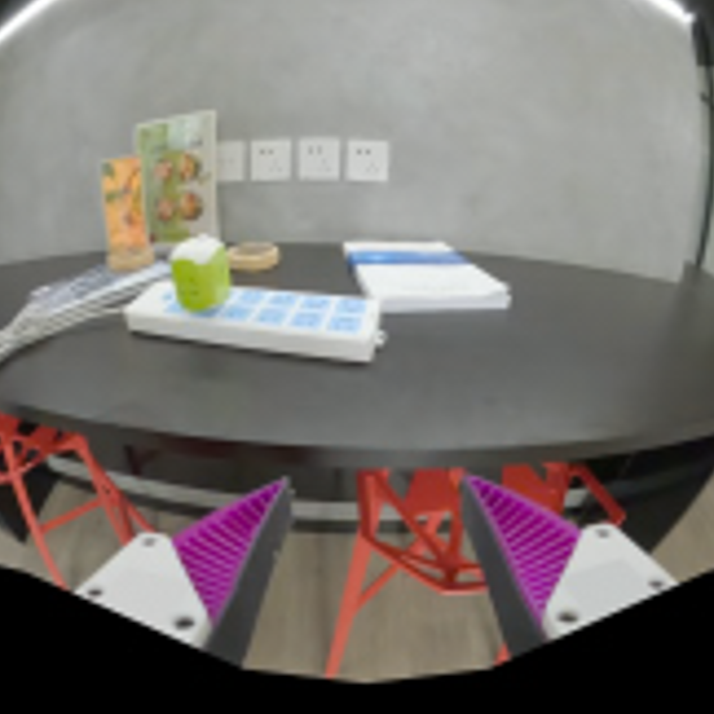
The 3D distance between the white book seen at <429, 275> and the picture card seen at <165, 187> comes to 59 centimeters.
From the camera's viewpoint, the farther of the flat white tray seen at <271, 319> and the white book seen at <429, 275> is the white book.
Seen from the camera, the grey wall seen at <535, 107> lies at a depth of 65 centimeters.
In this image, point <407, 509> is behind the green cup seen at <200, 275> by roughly 18 centimeters.
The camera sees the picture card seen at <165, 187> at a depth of 70 centimeters.
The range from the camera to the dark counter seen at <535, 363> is 42 centimeters.
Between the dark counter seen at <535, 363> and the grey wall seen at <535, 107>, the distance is 63 centimeters.
